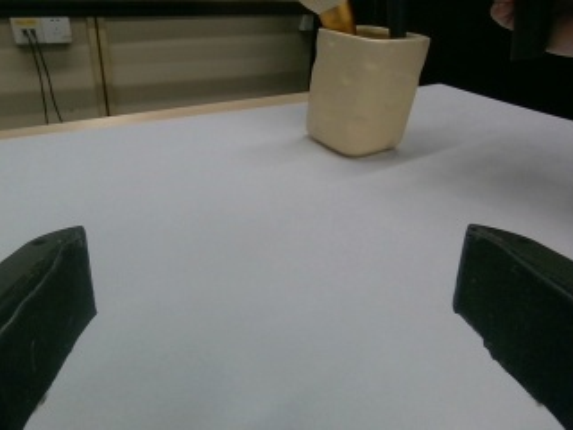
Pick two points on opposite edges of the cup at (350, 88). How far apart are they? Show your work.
True span ≈ 9.6 cm
Endpoints: (312, 82), (412, 100)
Apparent span = √((412 - 312)² + (100 - 82)²) = 102 px
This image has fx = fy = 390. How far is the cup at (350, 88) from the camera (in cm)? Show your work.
Distance from the camera = focal length × true span / apparent span = 390 × 9.6 / 102 = 36.7 cm
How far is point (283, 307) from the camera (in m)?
0.212
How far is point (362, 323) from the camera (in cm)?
20.4
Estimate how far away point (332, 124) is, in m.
0.377
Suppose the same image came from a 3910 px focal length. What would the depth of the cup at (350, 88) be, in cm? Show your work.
Distance from the camera = focal length × true span / apparent span = 3910 × 9.6 / 102 = 368.0 cm
